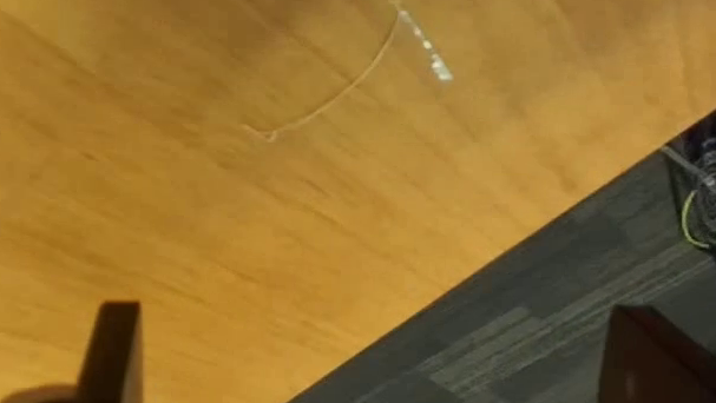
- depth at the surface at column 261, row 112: 0.23 meters
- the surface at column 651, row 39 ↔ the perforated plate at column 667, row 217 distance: no perforated plate in view
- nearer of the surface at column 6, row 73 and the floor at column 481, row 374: the surface at column 6, row 73
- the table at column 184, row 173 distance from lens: 0.24 meters
